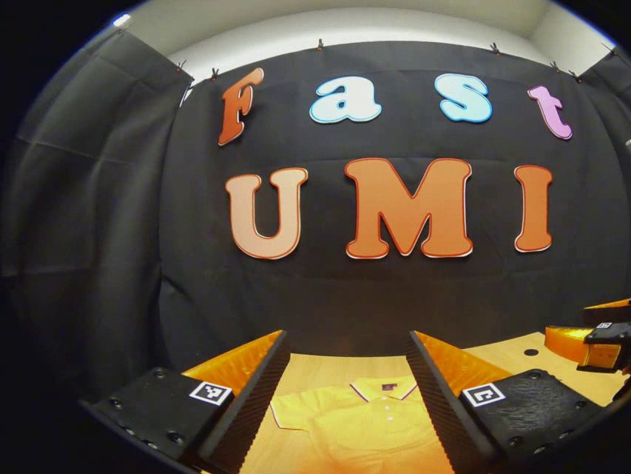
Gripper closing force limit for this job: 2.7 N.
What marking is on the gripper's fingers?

Black-and-white square marker tags

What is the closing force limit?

The gripper closing force limit is 2.7 N.

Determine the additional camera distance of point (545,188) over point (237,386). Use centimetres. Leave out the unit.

38.0

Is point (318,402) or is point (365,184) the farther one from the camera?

point (365,184)

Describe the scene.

A yellow polo shirt lies on a light wooden table between two black and orange gripper fingers. Behind it hangs a black curtain with large colorful letters spelling "Fast UMI". Part of another orange and black device shows at the right edge.

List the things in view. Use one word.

Shirt, letters, curtain, table, gripper, markers, clips

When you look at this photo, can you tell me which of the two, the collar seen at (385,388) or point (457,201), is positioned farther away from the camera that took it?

point (457,201)

